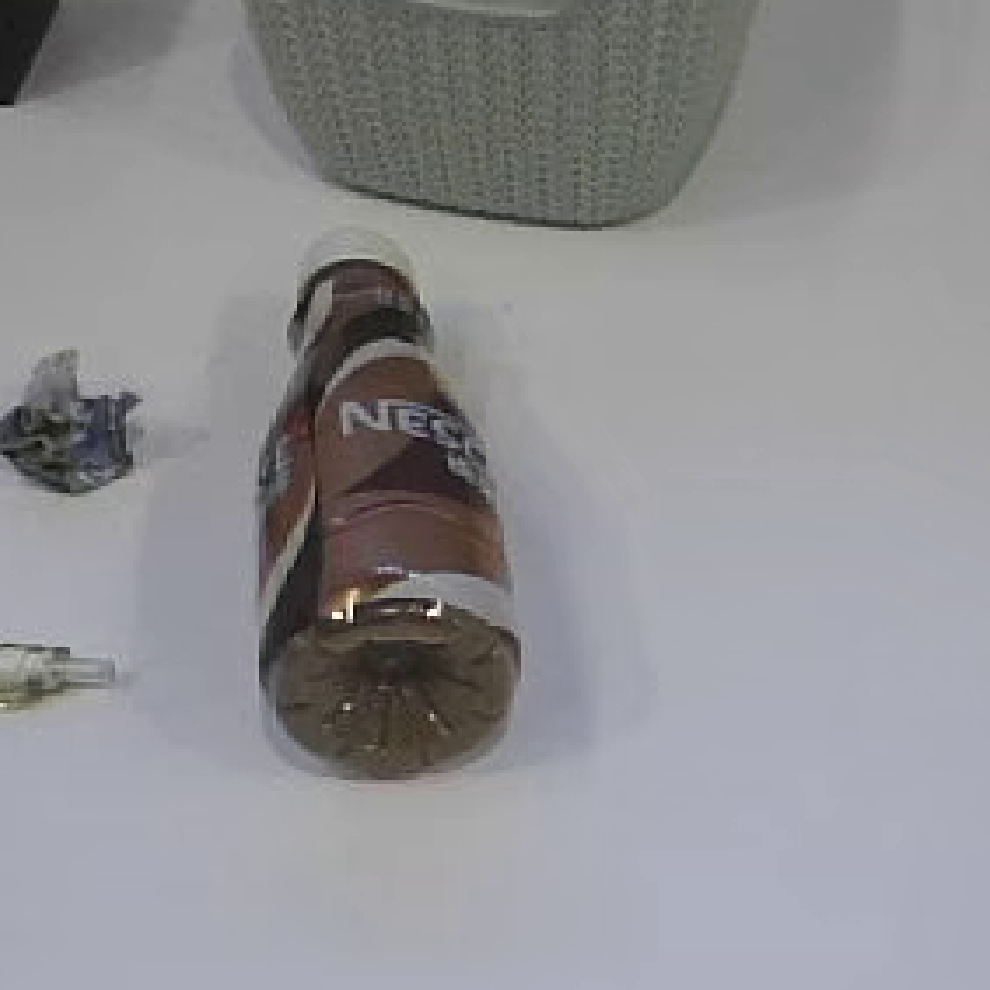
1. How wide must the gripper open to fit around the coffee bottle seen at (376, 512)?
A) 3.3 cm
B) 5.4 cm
B
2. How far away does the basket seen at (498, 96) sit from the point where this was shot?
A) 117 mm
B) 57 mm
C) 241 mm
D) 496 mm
D
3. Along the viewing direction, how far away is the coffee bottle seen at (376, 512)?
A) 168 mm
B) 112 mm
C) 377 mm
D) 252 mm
C
